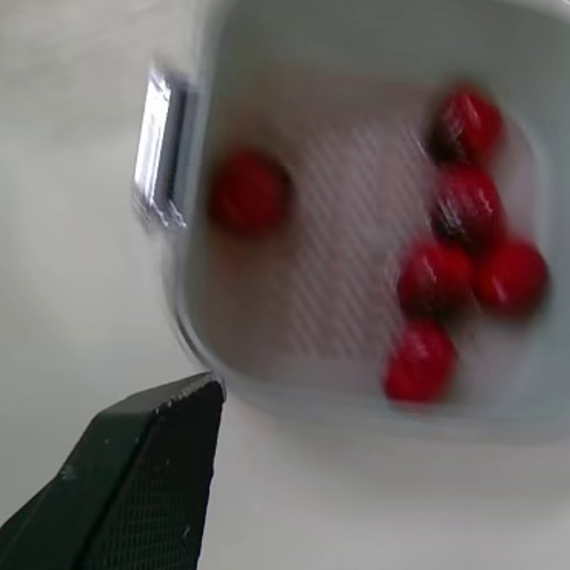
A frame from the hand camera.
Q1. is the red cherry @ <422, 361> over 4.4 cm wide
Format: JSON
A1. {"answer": false}

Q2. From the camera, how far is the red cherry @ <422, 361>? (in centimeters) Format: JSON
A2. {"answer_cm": 22.7}

